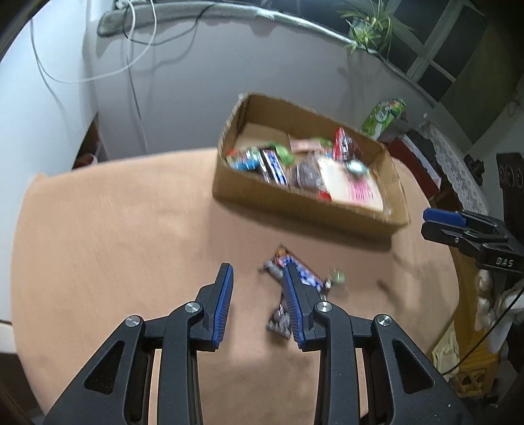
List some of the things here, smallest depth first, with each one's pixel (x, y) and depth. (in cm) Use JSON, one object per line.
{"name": "silver candy wrapper", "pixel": [279, 323], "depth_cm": 17.4}
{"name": "blue candy bar", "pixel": [307, 277], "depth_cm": 19.2}
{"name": "silver candy wrapper", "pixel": [269, 265], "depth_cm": 19.4}
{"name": "silver candy wrapper", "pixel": [327, 286], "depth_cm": 19.8}
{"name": "red snack packet", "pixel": [322, 195], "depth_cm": 21.1}
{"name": "blue candy bar", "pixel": [270, 156], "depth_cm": 24.6}
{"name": "red snack packet", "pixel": [345, 149], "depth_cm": 26.8}
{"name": "cardboard box", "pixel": [257, 119], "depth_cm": 29.6}

